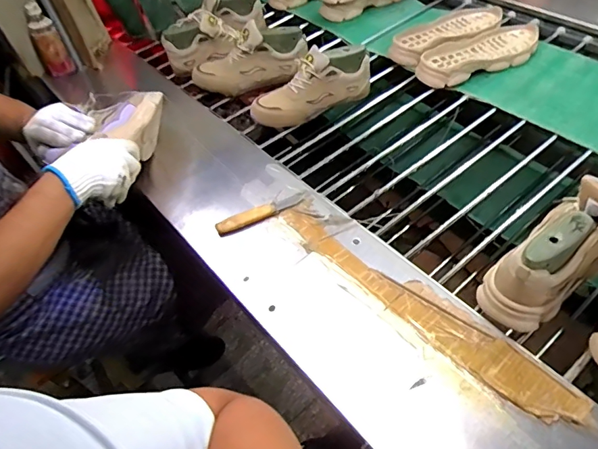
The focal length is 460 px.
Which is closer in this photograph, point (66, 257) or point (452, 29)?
point (66, 257)

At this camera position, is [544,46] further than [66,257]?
Yes

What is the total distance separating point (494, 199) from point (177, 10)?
101.9 cm

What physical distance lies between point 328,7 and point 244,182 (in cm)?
67.5

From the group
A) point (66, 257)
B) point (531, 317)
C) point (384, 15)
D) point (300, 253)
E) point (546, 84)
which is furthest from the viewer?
point (384, 15)

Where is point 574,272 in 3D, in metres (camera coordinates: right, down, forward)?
(0.376, 0.065, 0.613)

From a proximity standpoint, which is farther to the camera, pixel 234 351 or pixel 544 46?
pixel 234 351

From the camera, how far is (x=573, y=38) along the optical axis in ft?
3.64

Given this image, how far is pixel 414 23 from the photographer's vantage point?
3.952 ft

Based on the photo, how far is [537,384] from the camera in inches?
22.40

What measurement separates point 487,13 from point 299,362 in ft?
3.45

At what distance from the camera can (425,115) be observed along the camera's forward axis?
1088mm

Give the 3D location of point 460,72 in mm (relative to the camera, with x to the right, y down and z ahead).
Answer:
(372, -350, 1042)

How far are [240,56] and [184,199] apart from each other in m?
0.39

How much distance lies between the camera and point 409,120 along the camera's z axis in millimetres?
1105

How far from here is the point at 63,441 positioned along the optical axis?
0.24 meters

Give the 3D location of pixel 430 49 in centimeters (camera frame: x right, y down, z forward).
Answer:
(31.5, -41.8, 108.3)

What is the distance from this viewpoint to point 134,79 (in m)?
1.24

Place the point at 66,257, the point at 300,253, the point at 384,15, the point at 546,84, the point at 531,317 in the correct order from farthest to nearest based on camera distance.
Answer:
the point at 384,15 > the point at 546,84 > the point at 66,257 > the point at 300,253 > the point at 531,317

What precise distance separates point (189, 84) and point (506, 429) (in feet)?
3.36

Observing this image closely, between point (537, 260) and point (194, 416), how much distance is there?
466 mm

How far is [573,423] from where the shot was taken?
537mm

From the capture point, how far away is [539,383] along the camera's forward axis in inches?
22.41
